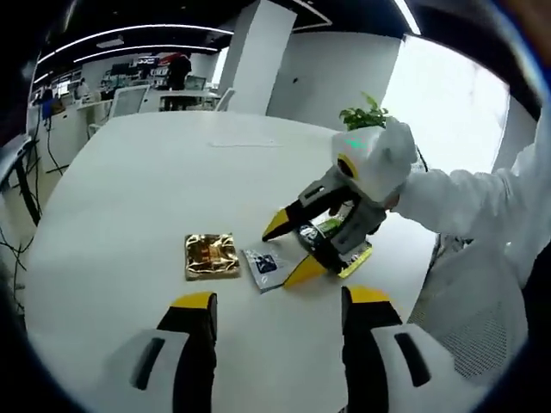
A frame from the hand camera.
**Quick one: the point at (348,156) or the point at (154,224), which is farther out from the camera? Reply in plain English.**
Between the point at (154,224) and the point at (348,156), the object deeper in the scene is the point at (154,224).

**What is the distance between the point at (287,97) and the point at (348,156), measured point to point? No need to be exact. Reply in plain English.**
In the real scene, the point at (287,97) and the point at (348,156) are separated by 368 cm, point to point.

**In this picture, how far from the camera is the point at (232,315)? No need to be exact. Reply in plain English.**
The point at (232,315) lies at roughly 15 cm from the camera.

